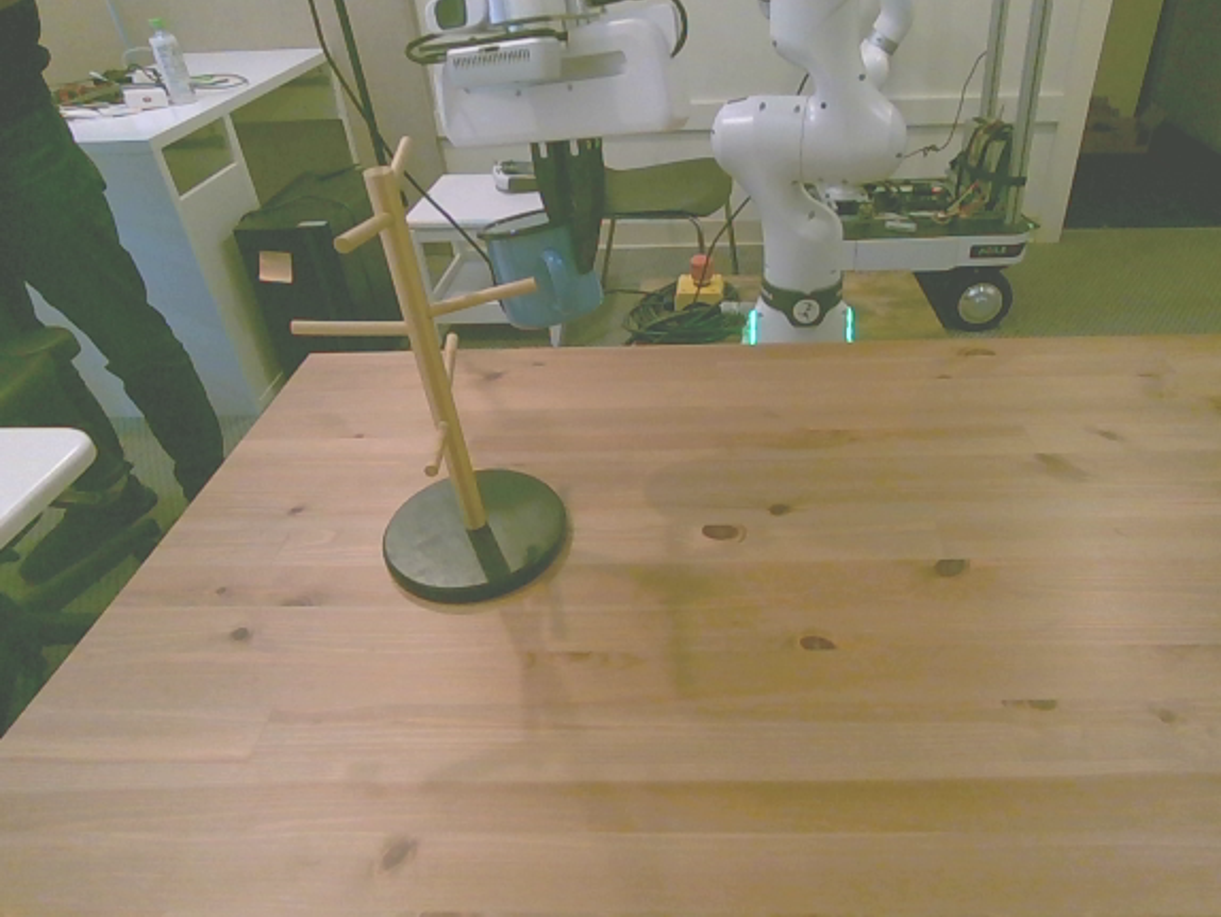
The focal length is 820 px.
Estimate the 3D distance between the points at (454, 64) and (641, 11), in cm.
15.8
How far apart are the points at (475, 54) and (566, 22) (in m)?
0.080
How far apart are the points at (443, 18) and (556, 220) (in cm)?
16.0
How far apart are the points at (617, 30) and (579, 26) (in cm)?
3.0
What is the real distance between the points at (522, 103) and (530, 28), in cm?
5.5
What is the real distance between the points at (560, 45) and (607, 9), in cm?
4.1
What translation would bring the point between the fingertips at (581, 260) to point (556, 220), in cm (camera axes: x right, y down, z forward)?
-1.8, -2.8, -1.7
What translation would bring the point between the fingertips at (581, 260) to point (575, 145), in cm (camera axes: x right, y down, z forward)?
0.1, -7.6, -4.9
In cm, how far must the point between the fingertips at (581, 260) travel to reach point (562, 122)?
10.8
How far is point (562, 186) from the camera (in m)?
0.626
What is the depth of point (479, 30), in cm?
59.7
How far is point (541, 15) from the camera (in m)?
0.548
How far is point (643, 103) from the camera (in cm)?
56.1
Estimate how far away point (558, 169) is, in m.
0.619
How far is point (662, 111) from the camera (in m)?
0.558
